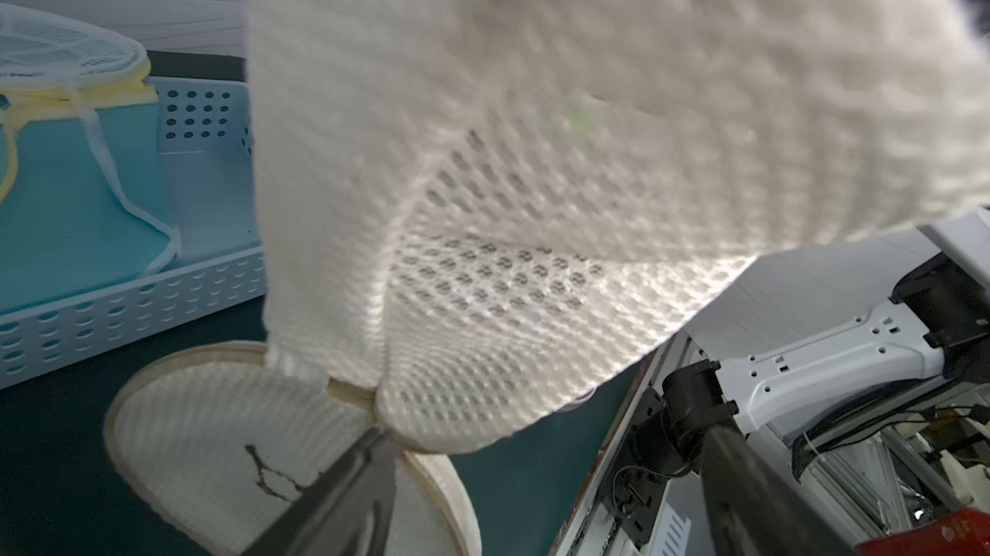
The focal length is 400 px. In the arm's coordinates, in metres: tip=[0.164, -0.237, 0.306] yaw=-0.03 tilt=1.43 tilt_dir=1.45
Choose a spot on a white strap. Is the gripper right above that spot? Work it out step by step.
White strap: pixel (88, 114)
Where the gripper would land: (549, 453)
Offset right in the image ≈ -0.283 m
Offset up in the image ≈ 0.246 m
Image right, in the arm's axes = (cos(yaw), sin(yaw)) = (cos(-0.03), sin(-0.03)) = (1.000, -0.030)
Image up, in the arm's axes = (-sin(yaw), cos(yaw)) = (0.030, 1.000)
Move = offset right × image right + offset up × image up = -0.283 × (1.000, -0.030) + 0.246 × (0.030, 1.000) = (-0.276, 0.254) m
Target = tip + move = (0.164, -0.237) + (-0.276, 0.254) = (-0.112, 0.017) m
Length of the move = √((-0.276)² + 0.254²) = 0.375 m
Lined up (within 0.02 m)? 0.375 ≥ 0.02, so no
